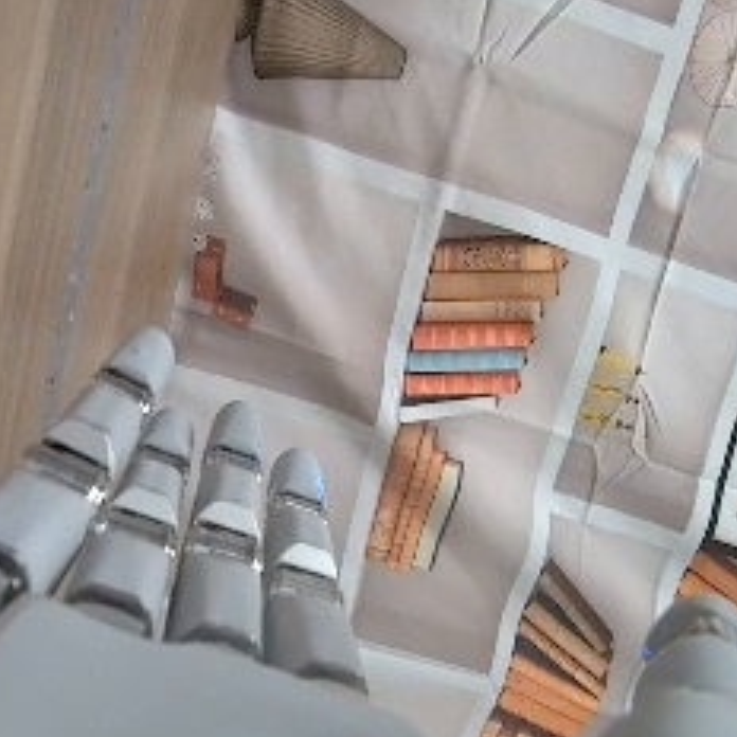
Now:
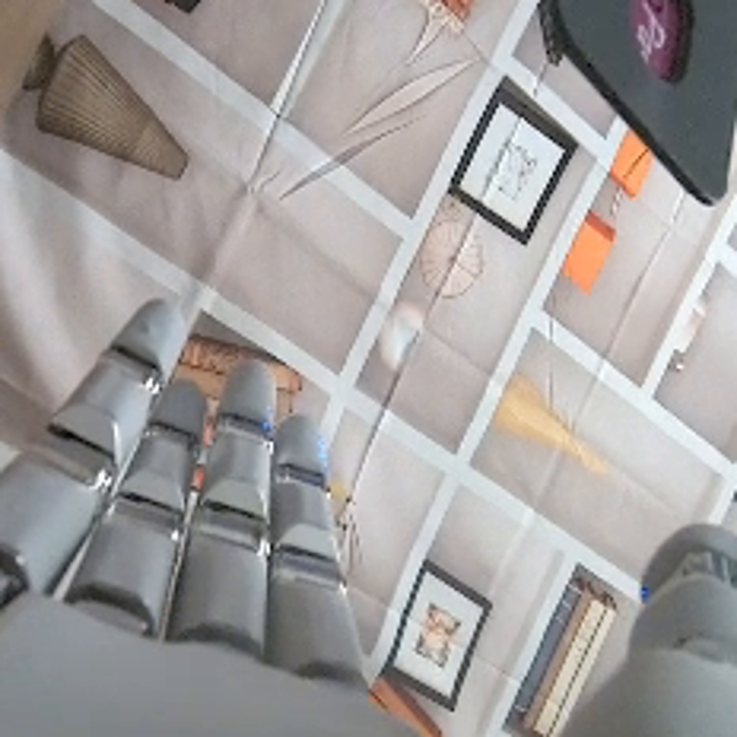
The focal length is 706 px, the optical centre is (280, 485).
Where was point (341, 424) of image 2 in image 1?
[618, 288]
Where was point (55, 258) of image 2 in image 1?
[295, 202]
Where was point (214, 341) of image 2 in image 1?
[464, 240]
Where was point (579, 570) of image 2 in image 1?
out of view
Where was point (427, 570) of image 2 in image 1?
out of view
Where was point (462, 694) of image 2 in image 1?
out of view
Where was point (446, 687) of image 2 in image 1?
out of view
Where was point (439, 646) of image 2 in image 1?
out of view
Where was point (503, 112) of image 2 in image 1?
out of view
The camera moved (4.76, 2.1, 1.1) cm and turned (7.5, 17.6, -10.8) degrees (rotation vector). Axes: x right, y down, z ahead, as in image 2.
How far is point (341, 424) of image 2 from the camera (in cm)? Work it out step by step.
Same point in image 1: (618, 288)
Lens distortion: small, but non-square pixels can throw off triangulation
Depth by eye: about 64.4 cm
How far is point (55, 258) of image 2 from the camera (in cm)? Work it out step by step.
Same point in image 1: (295, 202)
Lens distortion: small, but non-square pixels can throw off triangulation
Depth by eye: about 56.1 cm
